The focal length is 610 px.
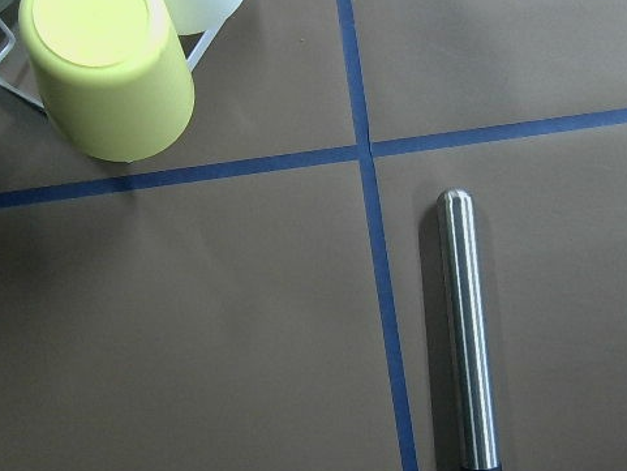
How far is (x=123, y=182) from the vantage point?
0.40 meters

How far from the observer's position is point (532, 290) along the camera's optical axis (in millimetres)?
387

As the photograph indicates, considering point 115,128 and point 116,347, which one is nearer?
point 115,128

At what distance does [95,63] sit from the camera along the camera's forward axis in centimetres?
24.2

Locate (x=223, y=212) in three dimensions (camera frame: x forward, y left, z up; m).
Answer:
(0.396, 0.058, 0.015)

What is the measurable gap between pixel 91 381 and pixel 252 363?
0.10 m

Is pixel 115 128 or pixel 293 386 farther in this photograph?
pixel 293 386

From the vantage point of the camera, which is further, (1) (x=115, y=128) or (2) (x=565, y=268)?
(2) (x=565, y=268)

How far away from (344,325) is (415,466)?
100 millimetres

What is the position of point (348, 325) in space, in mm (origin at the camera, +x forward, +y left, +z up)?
(389, -23, -58)

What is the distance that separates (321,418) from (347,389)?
25 millimetres

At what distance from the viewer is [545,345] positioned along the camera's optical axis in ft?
1.26

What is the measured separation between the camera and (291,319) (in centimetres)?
39.0

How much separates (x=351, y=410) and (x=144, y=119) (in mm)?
220

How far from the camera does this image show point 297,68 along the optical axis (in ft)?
1.31

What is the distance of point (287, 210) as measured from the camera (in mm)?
395

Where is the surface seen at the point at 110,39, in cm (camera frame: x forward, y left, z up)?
(24.4, 8.0, 7.7)

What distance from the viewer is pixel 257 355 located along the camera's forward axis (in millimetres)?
390

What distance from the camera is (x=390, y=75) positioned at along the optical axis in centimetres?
39.8

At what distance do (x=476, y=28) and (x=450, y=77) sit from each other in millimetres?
38

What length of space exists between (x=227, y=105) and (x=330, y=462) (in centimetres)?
23.9
